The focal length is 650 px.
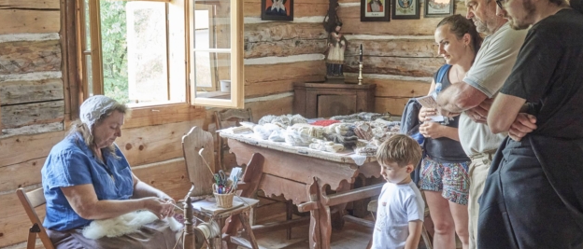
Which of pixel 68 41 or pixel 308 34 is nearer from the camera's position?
pixel 68 41

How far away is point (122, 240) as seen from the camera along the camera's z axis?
10.4 feet

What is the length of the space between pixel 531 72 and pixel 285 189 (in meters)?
2.29

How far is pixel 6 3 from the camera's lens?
3728mm

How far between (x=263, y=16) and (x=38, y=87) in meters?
1.99

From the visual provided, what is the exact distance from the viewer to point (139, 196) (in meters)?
3.55

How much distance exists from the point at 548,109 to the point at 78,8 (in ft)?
9.08

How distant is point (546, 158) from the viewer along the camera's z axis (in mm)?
2216

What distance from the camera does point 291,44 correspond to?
18.3 feet

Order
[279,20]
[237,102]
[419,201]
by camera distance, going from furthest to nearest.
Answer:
[279,20], [237,102], [419,201]

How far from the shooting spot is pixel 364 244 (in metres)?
5.05

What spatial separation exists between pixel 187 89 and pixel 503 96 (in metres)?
2.99

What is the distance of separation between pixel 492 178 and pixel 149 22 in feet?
15.3

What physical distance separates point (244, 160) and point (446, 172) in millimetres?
1578

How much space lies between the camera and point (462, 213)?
11.0ft

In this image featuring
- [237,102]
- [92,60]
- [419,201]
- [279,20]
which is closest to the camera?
[419,201]

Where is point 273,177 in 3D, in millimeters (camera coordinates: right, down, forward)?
(-121, 354, 4287)

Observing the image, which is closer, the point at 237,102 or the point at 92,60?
the point at 92,60

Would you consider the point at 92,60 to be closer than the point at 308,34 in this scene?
Yes

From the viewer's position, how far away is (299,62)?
569 cm

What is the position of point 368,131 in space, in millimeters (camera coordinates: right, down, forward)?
(493, 42, 4151)

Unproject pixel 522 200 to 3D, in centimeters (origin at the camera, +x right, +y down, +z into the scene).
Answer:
(80, 27, 225)

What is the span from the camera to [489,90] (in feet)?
8.20
